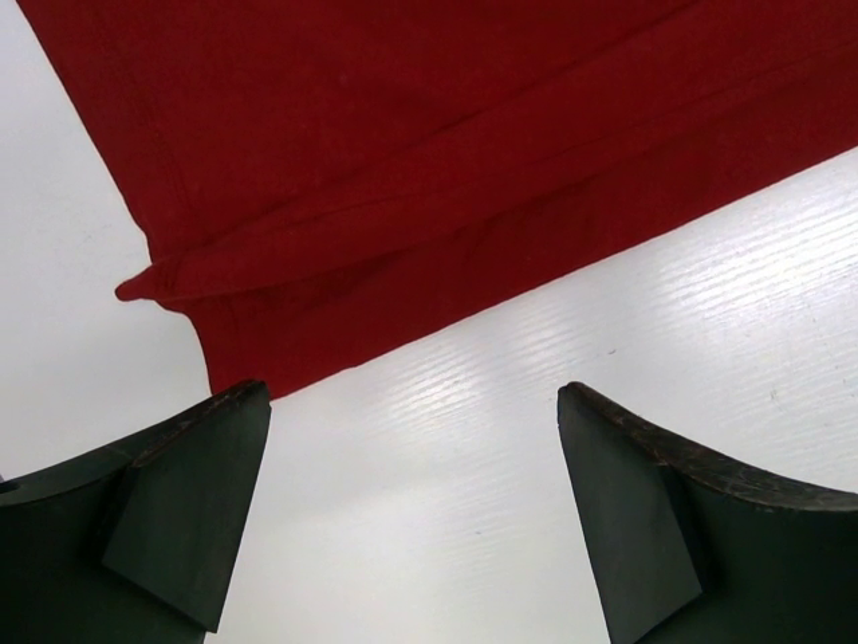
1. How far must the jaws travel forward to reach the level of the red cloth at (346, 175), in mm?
126 mm.
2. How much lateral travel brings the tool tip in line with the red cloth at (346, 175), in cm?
Left 3.3 cm.
